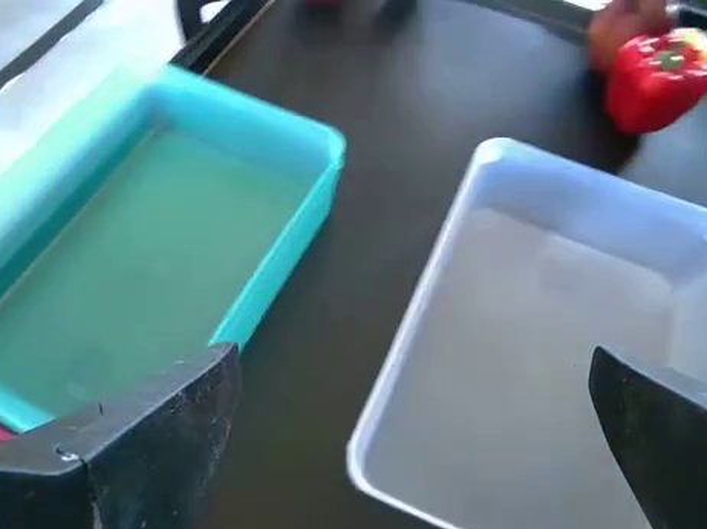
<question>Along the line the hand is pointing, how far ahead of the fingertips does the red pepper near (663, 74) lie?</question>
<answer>Close to 331 mm.</answer>
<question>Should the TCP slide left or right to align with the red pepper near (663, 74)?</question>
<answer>Right, no doubt.</answer>
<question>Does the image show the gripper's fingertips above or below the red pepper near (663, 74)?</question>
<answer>The gripper's fingertips appear below the red pepper near (663, 74) in the image.</answer>
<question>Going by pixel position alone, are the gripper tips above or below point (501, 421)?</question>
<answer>In the picture, the gripper tips are above point (501, 421).</answer>
